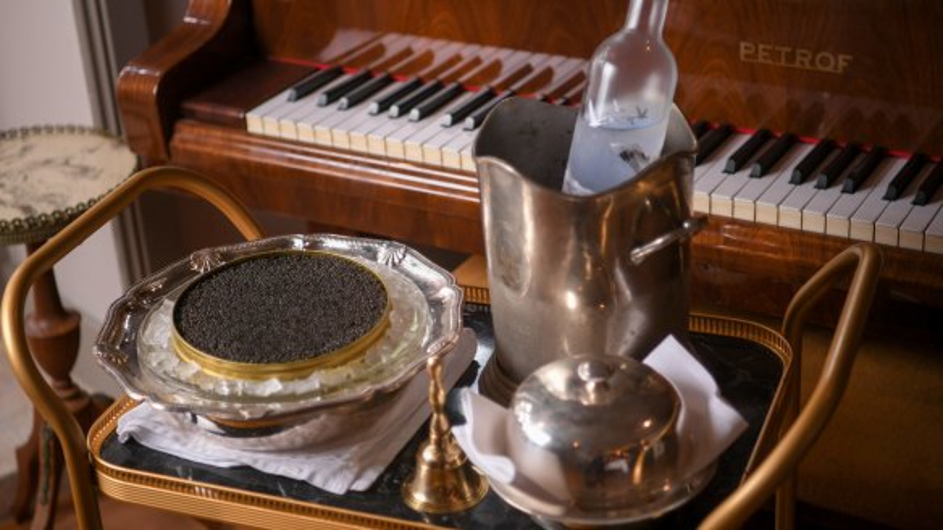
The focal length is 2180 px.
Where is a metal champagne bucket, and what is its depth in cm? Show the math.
Location: (578, 244)
Endpoints: (562, 109), (591, 351)
Span in pixels = √((591 − 562)² + (351 − 109)²) = 244 px
Actual span ≈ 18.5 cm
Distance from the camera = focal length × actual span ÷ span in pixels = 2180 × 18.5 ÷ 244 = 165.3 cm
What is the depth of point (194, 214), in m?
2.880
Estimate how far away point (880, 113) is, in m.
2.116
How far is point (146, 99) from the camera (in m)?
2.354
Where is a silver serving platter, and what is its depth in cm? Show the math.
Location: (278, 406)
Endpoints: (97, 354), (459, 312)
Span in pixels = √((459 − 97)² + (354 − 312)²) = 364 px
Actual span ≈ 28.7 cm
Distance from the camera = focal length × actual span ÷ span in pixels = 2180 × 28.7 ÷ 364 = 171.9 cm
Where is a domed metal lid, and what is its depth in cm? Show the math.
Location: (595, 404)
Endpoints: (511, 406), (678, 403)
Span in pixels = √((678 − 511)² + (406 − 403)²) = 167 px
Actual span ≈ 12.0 cm
Distance from the camera = focal length × actual span ÷ span in pixels = 2180 × 12.0 ÷ 167 = 156.6 cm
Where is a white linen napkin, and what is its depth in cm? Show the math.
Location: (305, 459)
Endpoints: (121, 440), (461, 375)
Span in pixels = √((461 − 121)² + (440 − 375)²) = 346 px
Actual span ≈ 27.1 cm
Distance from the camera = focal length × actual span ÷ span in pixels = 2180 × 27.1 ÷ 346 = 170.7 cm
